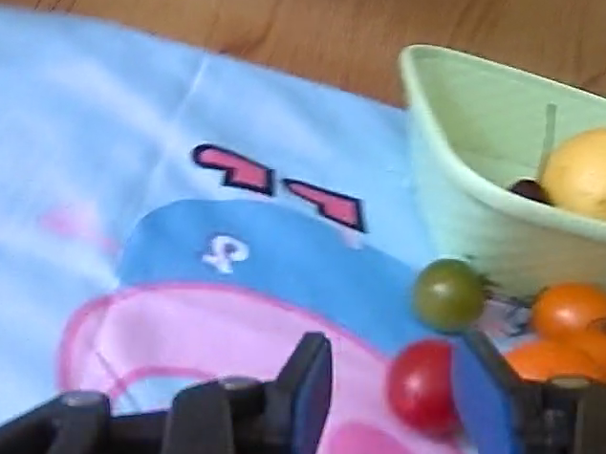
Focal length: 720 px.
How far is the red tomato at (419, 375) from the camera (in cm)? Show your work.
Physical span ~ 2.8 cm
Opposite edges: (417, 341), (424, 433)
Span in pixels = sqrt((424 - 417)**2 + (433 - 341)**2) = 92 px
Distance = focal length * physical span / span in pixels = 720 * 2.8 / 92 = 21.9 cm
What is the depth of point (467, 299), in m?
0.252
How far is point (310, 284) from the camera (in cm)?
25.5
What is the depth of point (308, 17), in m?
0.446
